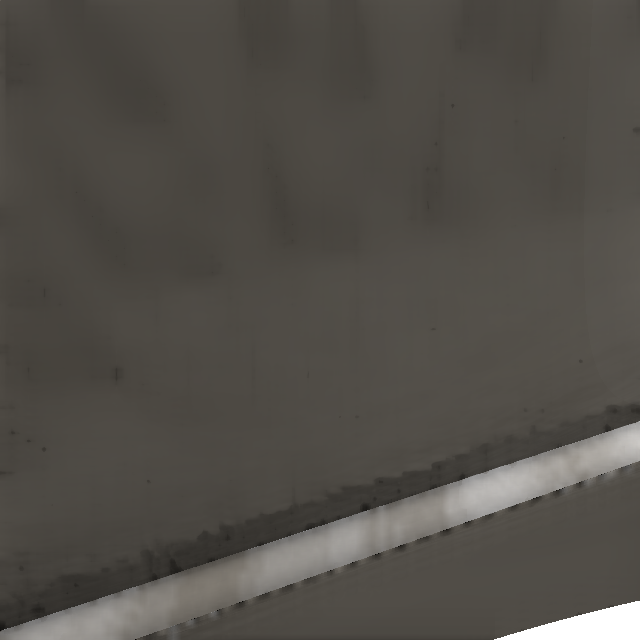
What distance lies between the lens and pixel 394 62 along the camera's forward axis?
0.069m

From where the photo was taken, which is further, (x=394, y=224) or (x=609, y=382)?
(x=609, y=382)

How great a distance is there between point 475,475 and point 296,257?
2.882ft

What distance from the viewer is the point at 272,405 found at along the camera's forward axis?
18.1 centimetres

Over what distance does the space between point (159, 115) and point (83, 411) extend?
12.3 centimetres

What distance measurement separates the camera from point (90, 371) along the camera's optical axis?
0.387 ft

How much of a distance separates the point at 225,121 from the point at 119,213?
0.032m

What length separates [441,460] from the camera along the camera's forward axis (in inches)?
19.17

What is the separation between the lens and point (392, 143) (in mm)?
82

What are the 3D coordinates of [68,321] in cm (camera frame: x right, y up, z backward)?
(-7.3, 0.0, -9.8)

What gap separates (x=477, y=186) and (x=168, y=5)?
8.6 cm

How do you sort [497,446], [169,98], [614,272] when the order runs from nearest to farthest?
[169,98]
[614,272]
[497,446]

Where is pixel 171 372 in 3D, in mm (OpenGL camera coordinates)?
(-58, -21, -132)

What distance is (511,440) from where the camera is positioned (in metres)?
0.523

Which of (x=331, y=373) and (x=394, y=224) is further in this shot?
(x=331, y=373)

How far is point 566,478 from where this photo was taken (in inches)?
31.29

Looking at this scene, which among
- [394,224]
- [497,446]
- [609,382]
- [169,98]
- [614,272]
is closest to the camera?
[169,98]

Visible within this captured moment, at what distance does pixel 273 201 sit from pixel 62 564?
1.478 feet

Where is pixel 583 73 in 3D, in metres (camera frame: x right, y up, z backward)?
(0.064, 0.060, -0.082)

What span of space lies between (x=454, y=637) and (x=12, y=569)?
17.78 inches

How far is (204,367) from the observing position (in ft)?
0.445

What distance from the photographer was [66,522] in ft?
0.787

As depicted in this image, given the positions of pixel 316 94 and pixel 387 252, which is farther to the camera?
pixel 387 252
